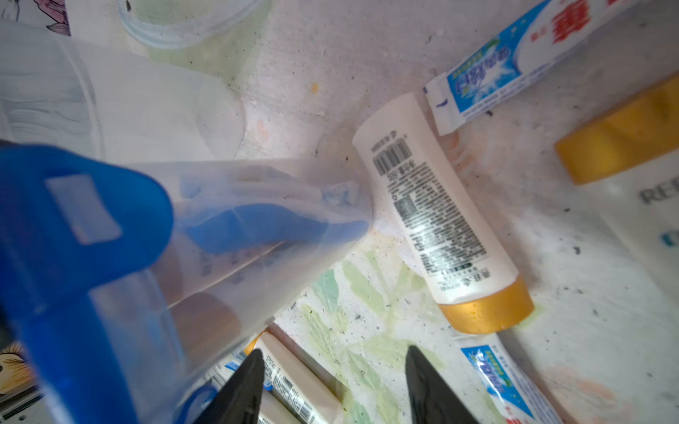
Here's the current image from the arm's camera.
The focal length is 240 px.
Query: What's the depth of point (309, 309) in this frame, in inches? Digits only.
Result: 8.9
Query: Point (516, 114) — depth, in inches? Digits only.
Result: 4.5
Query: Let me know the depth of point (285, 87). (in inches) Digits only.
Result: 7.0
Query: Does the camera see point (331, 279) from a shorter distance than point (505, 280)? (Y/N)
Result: N
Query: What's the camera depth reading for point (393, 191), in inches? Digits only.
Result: 5.0
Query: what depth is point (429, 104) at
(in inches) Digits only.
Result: 5.2
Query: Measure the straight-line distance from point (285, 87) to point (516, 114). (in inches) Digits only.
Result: 5.7
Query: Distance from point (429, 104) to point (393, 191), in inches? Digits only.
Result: 2.0
